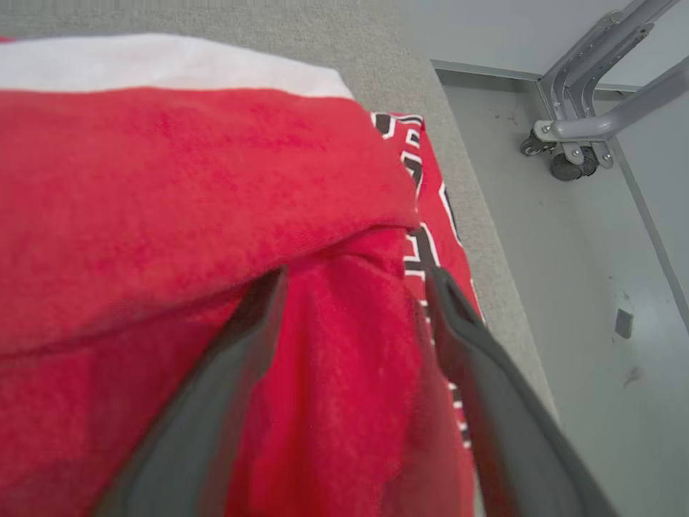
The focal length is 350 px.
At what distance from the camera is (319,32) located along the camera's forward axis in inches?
7.92

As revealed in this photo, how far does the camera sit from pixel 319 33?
0.201m

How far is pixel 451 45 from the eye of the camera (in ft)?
1.951

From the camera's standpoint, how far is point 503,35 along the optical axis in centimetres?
59.1

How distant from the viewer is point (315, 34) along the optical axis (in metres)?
0.199

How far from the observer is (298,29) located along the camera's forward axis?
0.644ft

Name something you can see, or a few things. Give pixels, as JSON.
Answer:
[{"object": "garment", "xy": [117, 200]}, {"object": "caster", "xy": [566, 169]}]

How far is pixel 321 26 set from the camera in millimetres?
204
